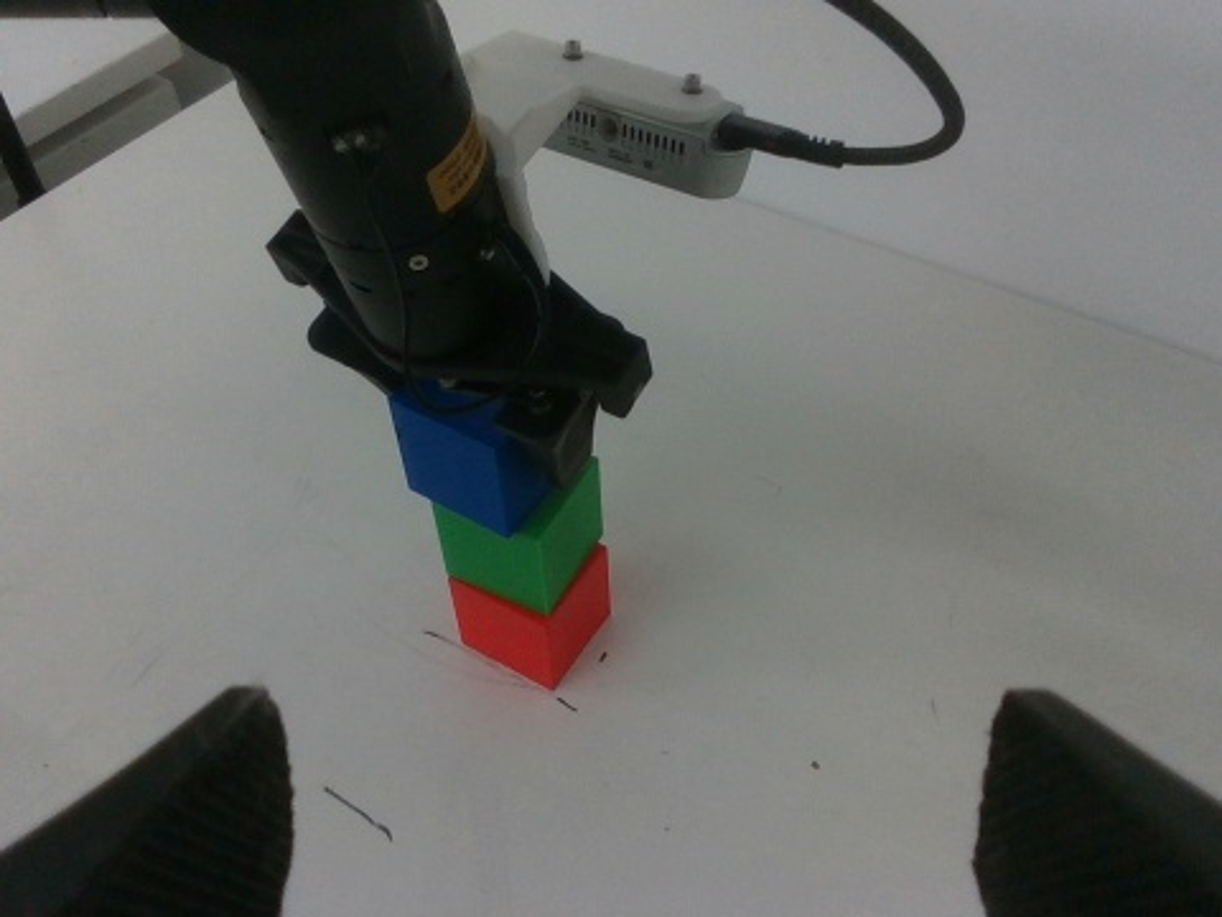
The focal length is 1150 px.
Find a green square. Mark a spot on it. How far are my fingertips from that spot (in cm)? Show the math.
Where the fingertips would meet: at (641, 764), depth ≈ 11.9 cm
Green square: at (523, 564), depth ≈ 45.7 cm
Ahead = object depth - fingertip depth = 45.7 - 11.9 = 33.8 cm
Right of the fingertips ≈ -2.8 cm
Down from the fingertips ≈ 1.1 cm
Straight-line distance = √(ahead² + right² + down²) = √(33.8² + (-2.8)² + 1.1²) = 33.9 cm
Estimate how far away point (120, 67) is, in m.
0.882
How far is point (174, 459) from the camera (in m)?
0.614
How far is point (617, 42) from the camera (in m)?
0.733
